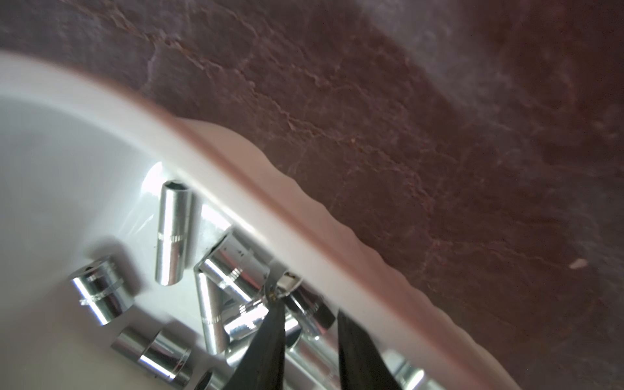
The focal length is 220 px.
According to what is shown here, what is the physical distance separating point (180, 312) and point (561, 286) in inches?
7.73

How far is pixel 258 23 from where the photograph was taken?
84 mm

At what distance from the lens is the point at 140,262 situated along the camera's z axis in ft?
0.364

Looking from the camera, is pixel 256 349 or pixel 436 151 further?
pixel 436 151

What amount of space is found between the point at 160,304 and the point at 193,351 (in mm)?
33

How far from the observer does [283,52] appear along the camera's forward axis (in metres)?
0.087

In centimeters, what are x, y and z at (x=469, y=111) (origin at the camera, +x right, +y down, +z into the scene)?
(6.6, -3.1, 8.9)

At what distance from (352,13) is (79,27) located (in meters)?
0.108

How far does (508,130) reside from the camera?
9.1cm

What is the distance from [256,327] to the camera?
10.8 centimetres

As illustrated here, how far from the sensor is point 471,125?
0.091 m

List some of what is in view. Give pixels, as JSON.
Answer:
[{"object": "box wall", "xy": [235, 188]}]

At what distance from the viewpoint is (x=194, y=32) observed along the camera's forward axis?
3.38 inches

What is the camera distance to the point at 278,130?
0.094m

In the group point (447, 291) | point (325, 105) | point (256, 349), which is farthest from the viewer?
point (447, 291)

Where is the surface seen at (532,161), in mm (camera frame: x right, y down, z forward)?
(96, -12, 93)

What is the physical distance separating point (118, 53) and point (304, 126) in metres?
0.080

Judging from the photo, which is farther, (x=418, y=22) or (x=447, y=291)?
(x=447, y=291)
